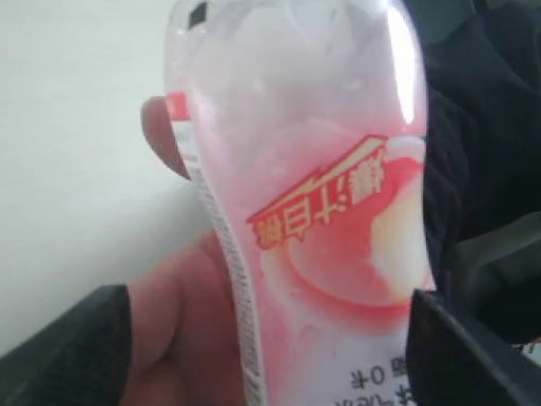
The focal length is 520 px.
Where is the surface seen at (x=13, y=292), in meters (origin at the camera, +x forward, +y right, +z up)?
(0.249, -0.122, -0.042)

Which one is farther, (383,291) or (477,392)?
(383,291)

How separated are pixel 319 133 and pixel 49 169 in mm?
200

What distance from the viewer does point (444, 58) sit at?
0.446m

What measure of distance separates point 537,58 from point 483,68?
0.042 metres

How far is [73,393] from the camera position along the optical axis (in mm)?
90

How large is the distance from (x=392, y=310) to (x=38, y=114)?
9.01 inches

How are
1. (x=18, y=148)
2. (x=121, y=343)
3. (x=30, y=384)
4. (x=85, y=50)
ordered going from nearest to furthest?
(x=30, y=384) < (x=121, y=343) < (x=18, y=148) < (x=85, y=50)

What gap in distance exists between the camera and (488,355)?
0.289 feet

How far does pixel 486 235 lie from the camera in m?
0.595

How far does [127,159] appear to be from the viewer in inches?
12.36

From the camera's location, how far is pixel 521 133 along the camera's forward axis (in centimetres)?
44.6

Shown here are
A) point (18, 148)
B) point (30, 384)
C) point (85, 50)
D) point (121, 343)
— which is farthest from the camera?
point (85, 50)

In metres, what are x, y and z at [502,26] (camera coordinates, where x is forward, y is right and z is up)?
(0.447, 0.200, 0.152)

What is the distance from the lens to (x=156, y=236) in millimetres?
317

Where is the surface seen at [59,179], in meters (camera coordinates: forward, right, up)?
(0.279, -0.113, 0.013)

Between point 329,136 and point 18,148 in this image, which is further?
point 18,148

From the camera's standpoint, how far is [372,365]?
12.6cm

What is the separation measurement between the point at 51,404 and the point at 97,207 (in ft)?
0.729

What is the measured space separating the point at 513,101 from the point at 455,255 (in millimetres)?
256

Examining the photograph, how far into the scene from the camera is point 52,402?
0.267 feet

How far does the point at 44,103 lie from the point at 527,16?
1.272 feet

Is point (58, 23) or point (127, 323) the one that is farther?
point (58, 23)
